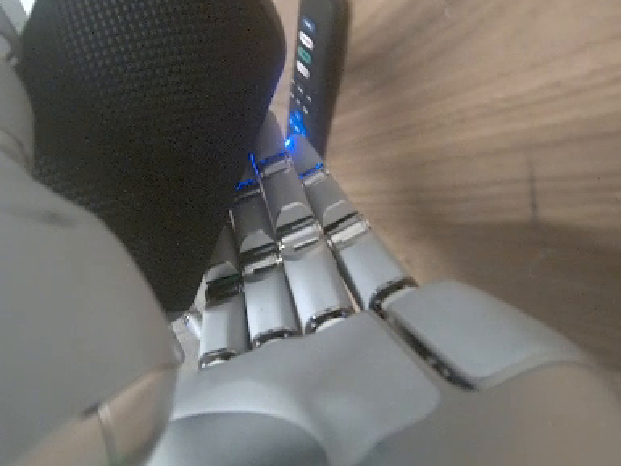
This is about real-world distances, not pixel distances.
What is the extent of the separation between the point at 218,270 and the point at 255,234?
15 millimetres

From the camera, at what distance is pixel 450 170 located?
0.219m

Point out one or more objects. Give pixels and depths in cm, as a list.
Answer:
- remote (315, 37): 25.5 cm

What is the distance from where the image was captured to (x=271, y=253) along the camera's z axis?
0.107 m

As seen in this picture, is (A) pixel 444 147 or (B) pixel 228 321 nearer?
(B) pixel 228 321

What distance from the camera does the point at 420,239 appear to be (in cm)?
25.6

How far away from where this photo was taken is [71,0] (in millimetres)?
73

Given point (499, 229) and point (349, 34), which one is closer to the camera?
point (499, 229)

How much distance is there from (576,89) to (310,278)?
0.442 ft

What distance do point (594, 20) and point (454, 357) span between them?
0.143 metres

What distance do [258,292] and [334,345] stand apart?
1.36 inches

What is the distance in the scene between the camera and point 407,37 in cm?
21.8

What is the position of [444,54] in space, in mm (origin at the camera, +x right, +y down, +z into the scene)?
(67, -84, 201)

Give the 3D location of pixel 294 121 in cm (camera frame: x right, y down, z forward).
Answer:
(-1.6, -8.7, 31.4)

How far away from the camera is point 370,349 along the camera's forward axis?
69mm

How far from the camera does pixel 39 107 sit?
0.075 metres

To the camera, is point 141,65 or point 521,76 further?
point 521,76

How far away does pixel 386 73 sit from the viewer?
0.238m
